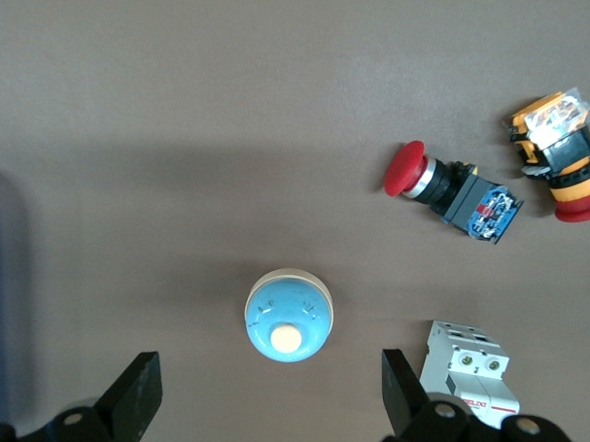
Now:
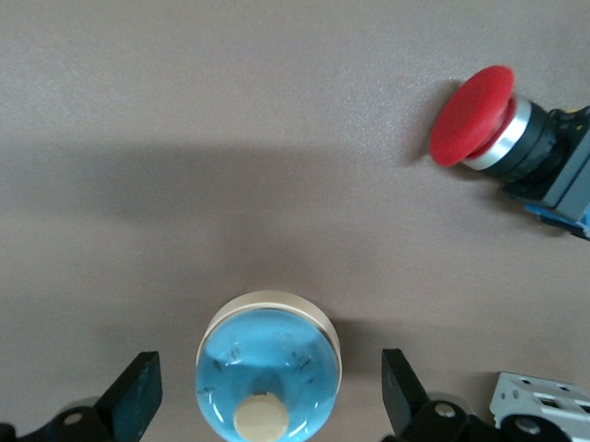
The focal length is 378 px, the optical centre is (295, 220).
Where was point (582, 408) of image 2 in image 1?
[476, 338]
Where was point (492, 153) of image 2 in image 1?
[416, 188]
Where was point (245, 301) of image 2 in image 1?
[276, 274]
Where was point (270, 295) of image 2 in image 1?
[289, 271]
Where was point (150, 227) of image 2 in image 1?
[215, 229]
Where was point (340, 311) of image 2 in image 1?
[332, 281]
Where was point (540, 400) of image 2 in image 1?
[451, 333]
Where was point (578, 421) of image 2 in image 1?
[469, 342]
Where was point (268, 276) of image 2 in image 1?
[288, 259]
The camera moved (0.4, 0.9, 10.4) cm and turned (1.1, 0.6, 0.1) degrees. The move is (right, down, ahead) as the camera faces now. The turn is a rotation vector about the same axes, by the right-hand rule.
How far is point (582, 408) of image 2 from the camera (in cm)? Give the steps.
In image 1: (476, 338)
Lens distortion: small
Corrected for the turn = (476, 338) rotated by (-1.1, -0.6, -0.1) degrees = (472, 345)
Disparity in x = 472 − 582 = -110 px
Pixels from centre = 472 − 295 = 177 px
Depth = (focal length × move right − pixels from centre × move ahead) ÷ disparity = (378 × 0.4 − 177 × 10.4) ÷ (-110) = (151.2 − 1840.8) ÷ (-110) = -1689.6 ÷ (-110) = 15.4 cm
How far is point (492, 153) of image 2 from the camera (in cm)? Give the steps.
In image 1: (416, 188)
Lens distortion: small
Corrected for the turn = (416, 188) rotated by (-1.1, -0.6, -0.1) degrees = (411, 195)
Disparity in x = 411 − 492 = -81 px
Pixels from centre = 411 − 295 = 116 px
Depth = (focal length × move right − pixels from centre × move ahead) ÷ disparity = (378 × 0.4 − 116 × 10.4) ÷ (-81) = (151.2 − 1206.4) ÷ (-81) = -1055.2 ÷ (-81) = 13.0 cm
